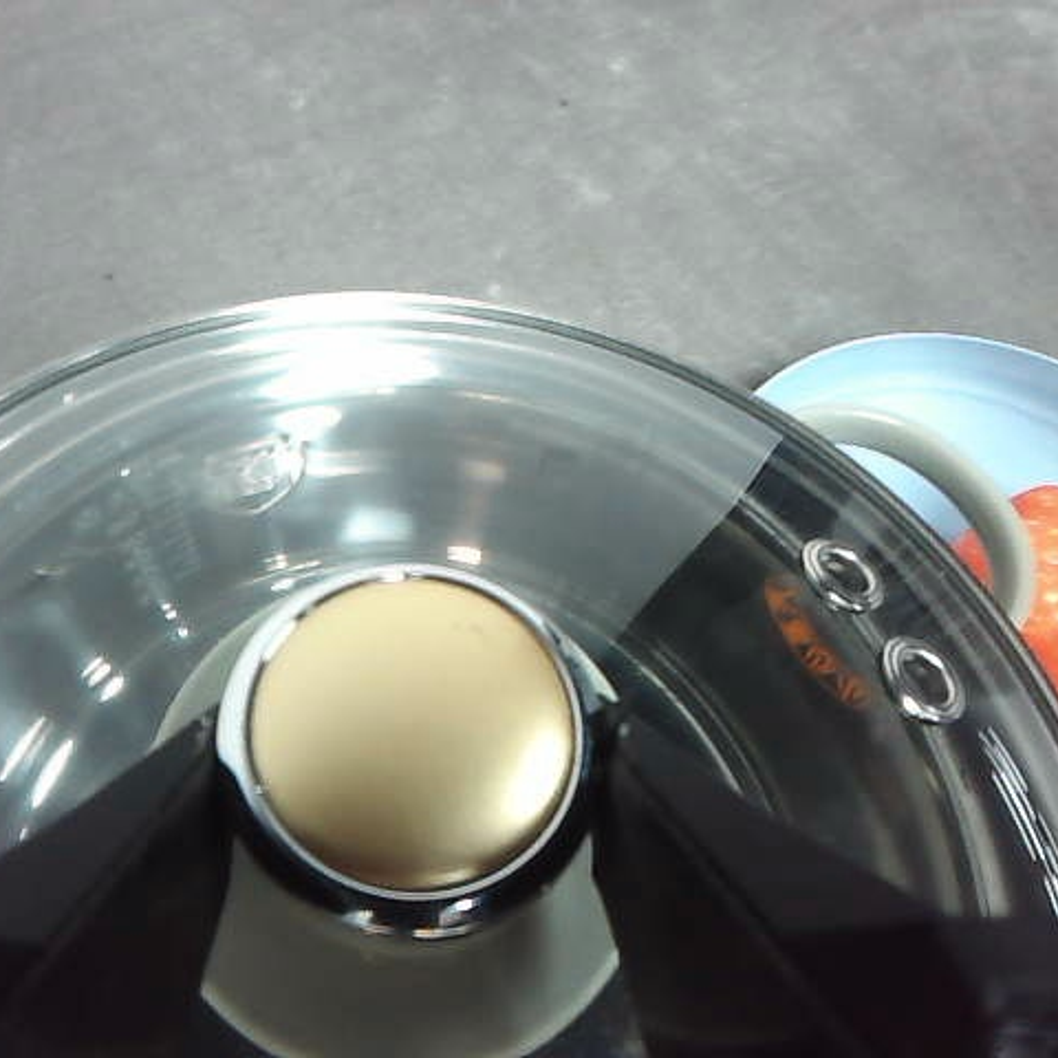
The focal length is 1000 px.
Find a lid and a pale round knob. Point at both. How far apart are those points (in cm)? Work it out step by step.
Lid: pixel (5, 622), depth ≈ 20.5 cm
Pale round knob: pixel (411, 721), depth ≈ 11.0 cm
Gap across the image ≈ 8.3 cm
Depth gap = 20.5 − 11.0 = 9.5 cm
Total distance = √(gap across the image² + depth gap²) = √(8.3² + 9.5²) = 12.6 cm
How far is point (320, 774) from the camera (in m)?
0.107
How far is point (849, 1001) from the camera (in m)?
0.066
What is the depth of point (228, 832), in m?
0.116
